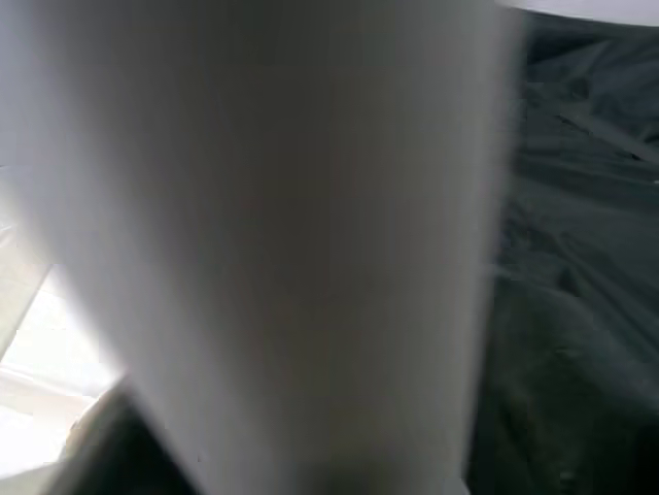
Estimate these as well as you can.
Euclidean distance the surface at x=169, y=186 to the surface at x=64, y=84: 1.6 in
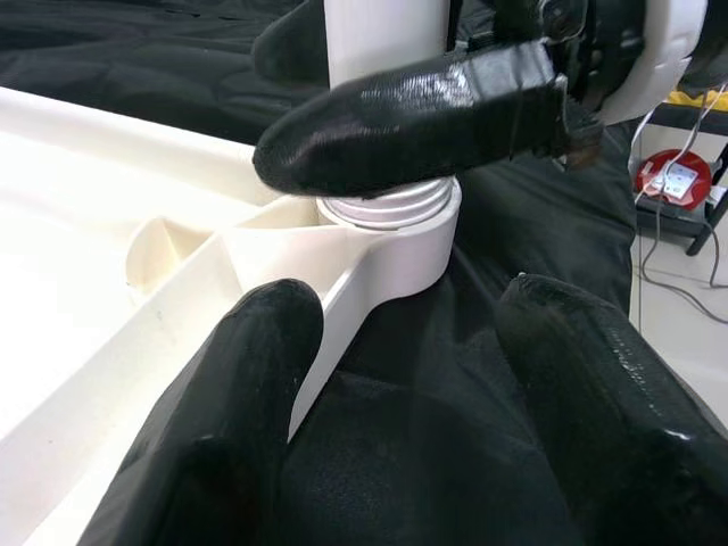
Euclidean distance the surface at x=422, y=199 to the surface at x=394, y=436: 3.2 in
